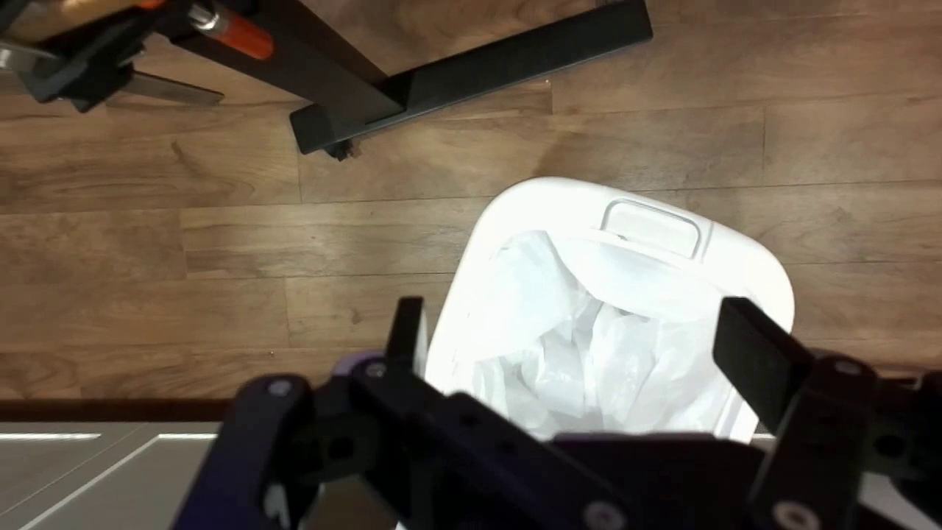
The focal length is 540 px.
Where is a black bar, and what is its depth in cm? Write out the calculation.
Position in the image: (593, 34)
Opposite edges: (463, 52), (478, 95)
Span in pixels = √((478 - 463)² + (95 - 52)²) = 46 px
Physical span ≈ 7.7 cm
Distance from the camera = focal length × physical span / span in pixels = 540 × 7.7 / 46 = 90.4 cm
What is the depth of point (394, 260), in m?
1.10
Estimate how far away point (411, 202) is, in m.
1.08
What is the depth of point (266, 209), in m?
1.11
